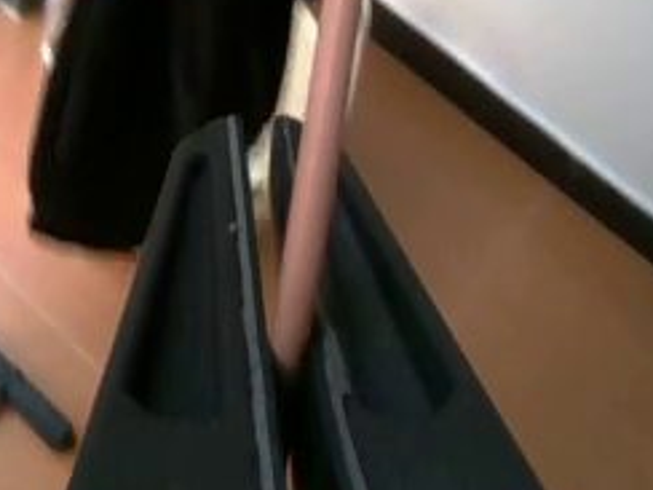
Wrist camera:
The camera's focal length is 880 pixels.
depth reading for point (x=627, y=194): 1.59 m
3D dist point (x=20, y=92) to point (x=483, y=57): 0.81 m
point (x=6, y=346) camera distance: 1.21 m
